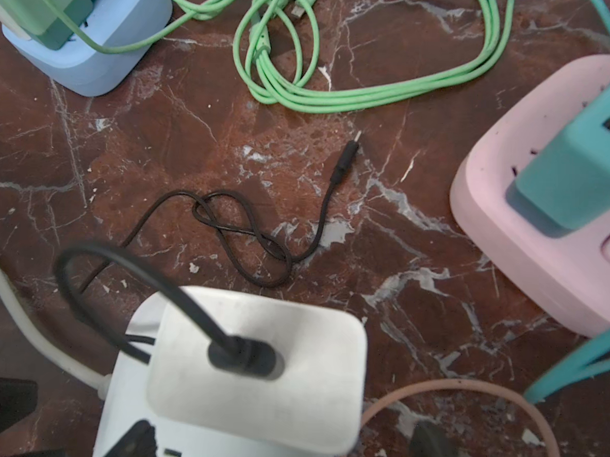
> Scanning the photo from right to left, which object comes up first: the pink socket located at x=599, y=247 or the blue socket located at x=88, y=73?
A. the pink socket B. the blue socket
A
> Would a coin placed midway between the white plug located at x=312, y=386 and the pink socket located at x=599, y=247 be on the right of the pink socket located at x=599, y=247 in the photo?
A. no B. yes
A
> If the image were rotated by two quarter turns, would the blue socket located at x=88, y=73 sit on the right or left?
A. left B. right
B
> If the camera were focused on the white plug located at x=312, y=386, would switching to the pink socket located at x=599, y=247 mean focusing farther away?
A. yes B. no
A
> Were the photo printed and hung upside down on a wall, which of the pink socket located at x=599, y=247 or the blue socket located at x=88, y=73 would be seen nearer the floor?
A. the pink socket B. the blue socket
B
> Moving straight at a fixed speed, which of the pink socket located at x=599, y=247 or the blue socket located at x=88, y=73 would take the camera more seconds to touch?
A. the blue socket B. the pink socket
A
